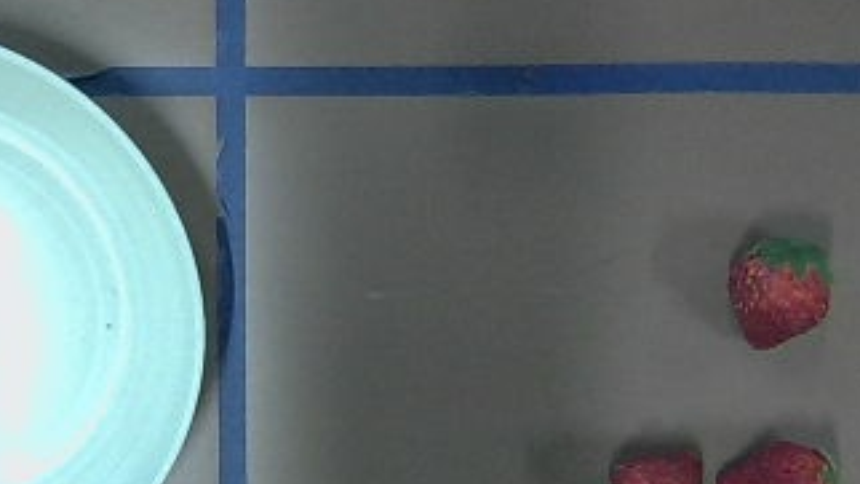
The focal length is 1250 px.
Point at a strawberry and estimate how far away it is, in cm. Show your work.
Location: (778, 279)
Edge pixels: (779, 239), (779, 343)
Size in pixels = 343 − 239 = 104 px
Actual size ≈ 3.4 cm
Distance from the camera = focal length × actual size ÷ size in pixels = 1250 × 3.4 ÷ 104 = 40.9 cm
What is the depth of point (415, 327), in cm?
43.2
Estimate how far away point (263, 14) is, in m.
0.41
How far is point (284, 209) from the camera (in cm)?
42.4
